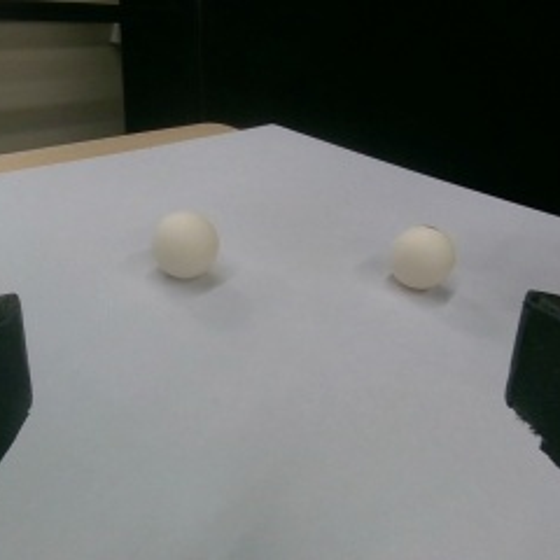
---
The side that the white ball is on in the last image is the left.
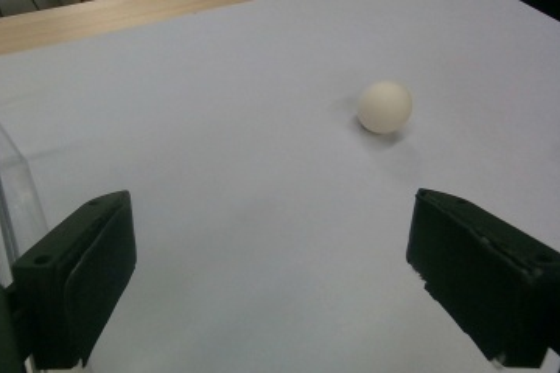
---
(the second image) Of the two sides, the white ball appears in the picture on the right.
